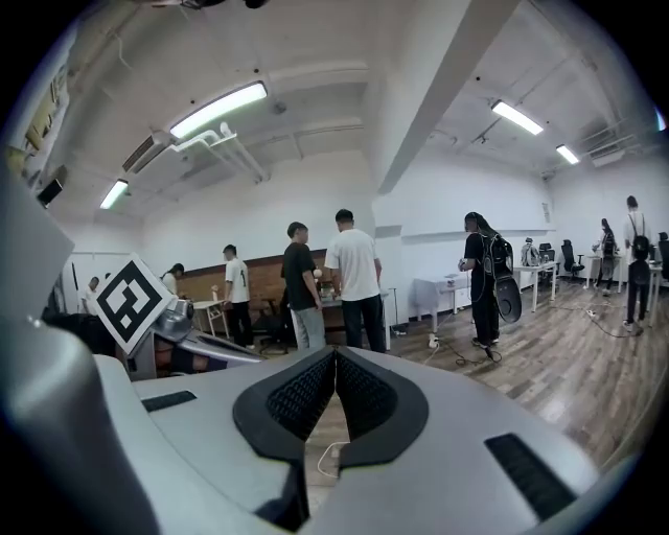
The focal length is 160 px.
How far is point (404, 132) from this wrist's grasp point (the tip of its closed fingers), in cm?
155.0

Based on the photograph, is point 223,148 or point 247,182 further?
point 247,182

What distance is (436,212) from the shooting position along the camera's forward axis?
2.28 m

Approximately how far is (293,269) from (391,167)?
4.801 feet

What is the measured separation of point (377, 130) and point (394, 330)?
2.68 metres

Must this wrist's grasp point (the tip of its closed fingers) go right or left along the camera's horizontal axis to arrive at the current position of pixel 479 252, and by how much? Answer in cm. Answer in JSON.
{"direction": "right", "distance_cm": 144.5}

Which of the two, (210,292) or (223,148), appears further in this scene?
(210,292)

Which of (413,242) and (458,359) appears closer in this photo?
(458,359)

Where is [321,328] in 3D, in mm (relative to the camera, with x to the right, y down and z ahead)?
(-152, 632, 1585)

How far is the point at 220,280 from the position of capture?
2453mm

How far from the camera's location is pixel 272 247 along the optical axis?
2363 mm

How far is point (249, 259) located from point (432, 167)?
11.473ft

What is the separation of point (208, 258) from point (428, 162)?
4255mm

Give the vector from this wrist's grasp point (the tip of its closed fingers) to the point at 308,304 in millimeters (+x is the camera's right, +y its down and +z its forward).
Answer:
(-253, 296, 1376)

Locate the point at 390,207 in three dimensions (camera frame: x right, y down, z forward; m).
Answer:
(0.792, -0.888, 2.135)

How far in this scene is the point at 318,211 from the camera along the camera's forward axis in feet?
7.59

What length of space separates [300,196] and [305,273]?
147.4 centimetres

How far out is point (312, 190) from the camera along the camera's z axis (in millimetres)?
2292

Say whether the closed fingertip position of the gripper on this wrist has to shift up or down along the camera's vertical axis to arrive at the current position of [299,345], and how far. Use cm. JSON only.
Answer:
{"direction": "down", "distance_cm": 83.2}

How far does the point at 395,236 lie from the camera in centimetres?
225.1

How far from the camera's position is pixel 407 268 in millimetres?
2427

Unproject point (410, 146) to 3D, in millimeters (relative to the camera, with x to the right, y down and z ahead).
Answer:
(660, -1081, 1114)

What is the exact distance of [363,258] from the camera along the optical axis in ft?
4.48

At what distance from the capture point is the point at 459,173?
7.234 ft

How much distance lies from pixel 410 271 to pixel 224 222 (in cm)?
325.8
